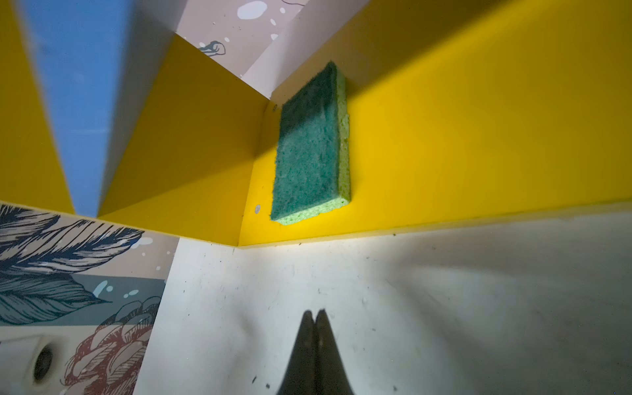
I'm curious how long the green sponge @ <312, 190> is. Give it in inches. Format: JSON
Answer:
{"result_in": 4.4}
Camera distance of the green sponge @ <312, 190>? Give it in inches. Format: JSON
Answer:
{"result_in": 6.0}
